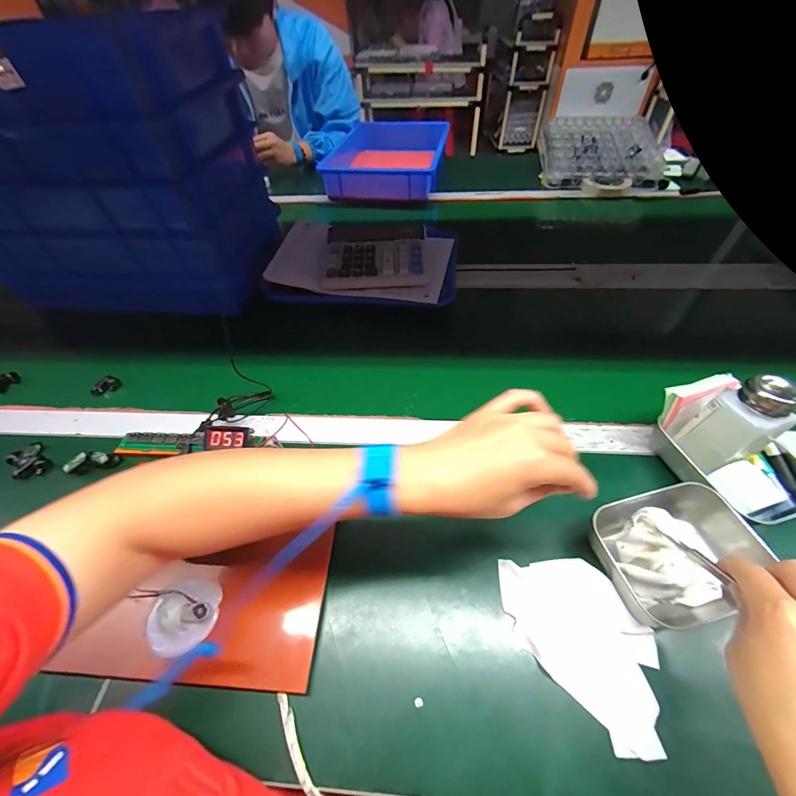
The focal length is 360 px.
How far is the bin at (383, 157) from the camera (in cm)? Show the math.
Opposite edges: (318, 163), (440, 162)
Physical size ≈ 33.7 cm
Size in pixels = √((440 - 318)² + (163 - 162)²) = 122 px
Depth = focal length × physical size / size in pixels = 360 × 33.7 / 122 = 99.4 cm
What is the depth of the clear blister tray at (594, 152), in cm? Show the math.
Opposite edges: (538, 151), (662, 151)
Physical size ≈ 30.7 cm
Size in pixels = 662 - 538 = 124 px
Depth = focal length × physical size / size in pixels = 360 × 30.7 / 124 = 89.1 cm
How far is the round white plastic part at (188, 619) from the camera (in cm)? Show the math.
Opposite edges: (183, 580), (182, 654)
Physical size ≈ 6.8 cm
Size in pixels = √((183 - 182)² + (654 - 580)²) = 74 px
Depth = focal length × physical size / size in pixels = 360 × 6.8 / 74 = 33.1 cm
